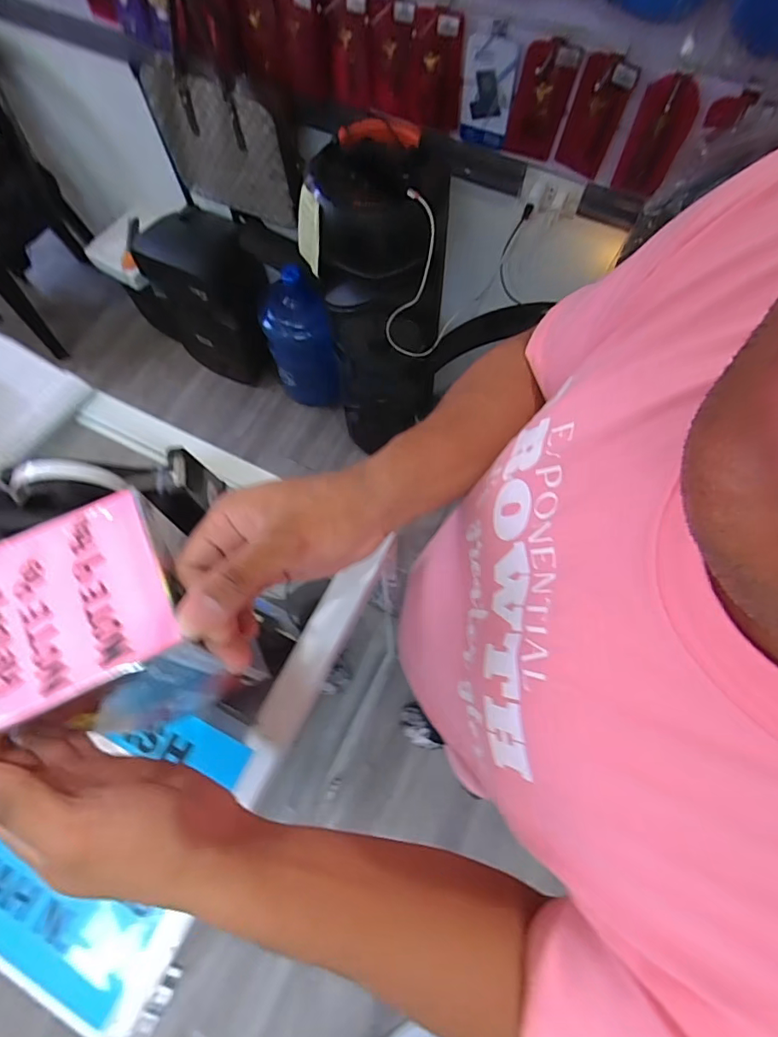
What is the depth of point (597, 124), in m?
0.817
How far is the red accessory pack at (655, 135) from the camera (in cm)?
81.3
